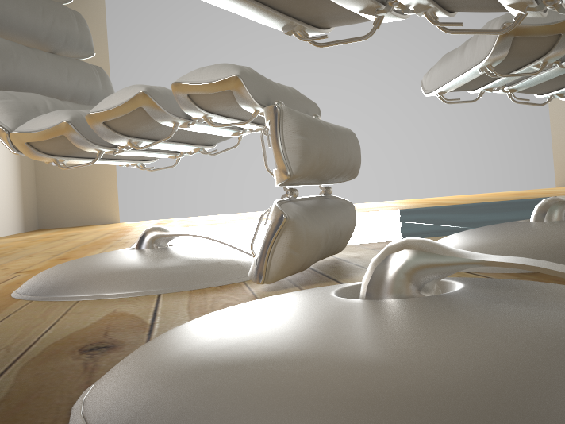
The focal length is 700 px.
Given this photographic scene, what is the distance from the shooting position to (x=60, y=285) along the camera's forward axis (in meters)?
1.30

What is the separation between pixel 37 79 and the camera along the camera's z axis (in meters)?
1.48

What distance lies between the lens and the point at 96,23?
6.75 meters

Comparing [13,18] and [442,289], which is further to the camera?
[13,18]

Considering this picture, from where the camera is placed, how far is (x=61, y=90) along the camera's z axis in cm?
157

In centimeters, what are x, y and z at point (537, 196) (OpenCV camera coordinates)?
(182, -11, 494)

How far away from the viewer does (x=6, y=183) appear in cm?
557

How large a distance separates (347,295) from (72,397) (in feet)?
0.82

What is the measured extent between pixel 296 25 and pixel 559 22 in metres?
0.51

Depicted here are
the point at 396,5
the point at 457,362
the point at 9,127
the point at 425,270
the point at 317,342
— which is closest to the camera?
the point at 457,362

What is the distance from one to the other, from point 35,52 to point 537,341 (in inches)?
52.4

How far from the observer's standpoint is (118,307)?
1.12m

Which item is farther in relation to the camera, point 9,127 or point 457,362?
point 9,127

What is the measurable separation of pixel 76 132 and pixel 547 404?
102cm

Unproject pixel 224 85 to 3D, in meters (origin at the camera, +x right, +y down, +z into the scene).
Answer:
(-0.09, -0.21, 1.15)

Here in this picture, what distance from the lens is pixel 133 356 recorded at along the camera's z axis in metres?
0.59

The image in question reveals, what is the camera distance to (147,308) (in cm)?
108

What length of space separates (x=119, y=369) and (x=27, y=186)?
614 cm

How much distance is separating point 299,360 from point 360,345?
0.04 m

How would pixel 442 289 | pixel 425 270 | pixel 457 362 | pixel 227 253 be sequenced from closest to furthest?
pixel 457 362 → pixel 425 270 → pixel 442 289 → pixel 227 253

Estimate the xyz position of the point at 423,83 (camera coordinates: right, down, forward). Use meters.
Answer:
(0.33, -0.30, 1.60)

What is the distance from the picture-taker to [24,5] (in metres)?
1.53

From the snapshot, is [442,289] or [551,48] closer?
[442,289]
